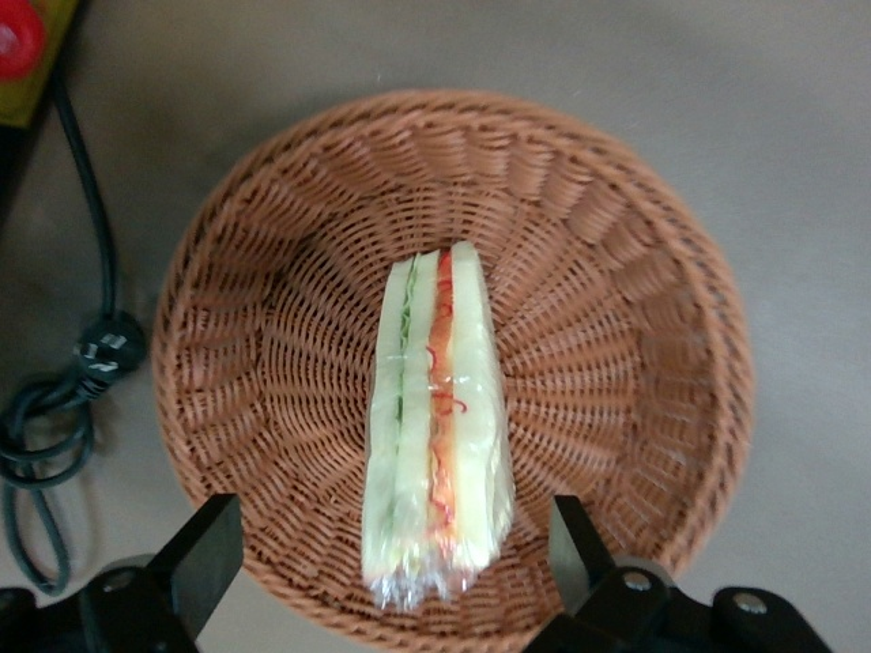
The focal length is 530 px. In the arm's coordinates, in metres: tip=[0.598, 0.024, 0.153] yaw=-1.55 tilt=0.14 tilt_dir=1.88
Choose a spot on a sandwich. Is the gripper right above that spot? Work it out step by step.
Sandwich: pixel (436, 429)
Where the gripper would land: (422, 444)
Gap right in the picture ≈ 0.004 m
Gap up in the picture ≈ 0.004 m
Picture right, in the arm's axes = (cos(yaw), sin(yaw)) = (cos(-1.55), sin(-1.55)) = (0.021, -1.000)
Picture up, in the arm's axes = (-sin(yaw), cos(yaw)) = (1.000, 0.021)
Move = gap right · picture right + gap up · picture up = 0.004 · (0.021, -1.000) + 0.004 · (1.000, 0.021) = (0.004, -0.004) m
New position = tip + move = (0.598, 0.024) + (0.004, -0.004) = (0.602, 0.020) m
Distance to move = √(0.004² + (-0.004)²) = 0.006 m
Lined up (within 0.02 m)? 0.006 < 0.02, so yes
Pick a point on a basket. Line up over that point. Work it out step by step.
Basket: pixel (272, 272)
Where the gripper would land: (422, 444)
Gap right in the picture ≈ -0.097 m
Gap up in the picture ≈ 0.058 m
Picture right, in the arm's axes = (cos(yaw), sin(yaw)) = (cos(-1.55), sin(-1.55)) = (0.021, -1.000)
Picture up, in the arm's axes = (-sin(yaw), cos(yaw)) = (1.000, 0.021)
Move = gap right · picture right + gap up · picture up = -0.097 · (0.021, -1.000) + 0.058 · (1.000, 0.021) = (0.056, 0.098) m
New position = tip + move = (0.598, 0.024) + (0.056, 0.098) = (0.654, 0.122) m
Distance to move = √(0.056² + 0.098²) = 0.113 m
Lined up to begin with (within 0.02 m)? 0.113 ≥ 0.02, so no
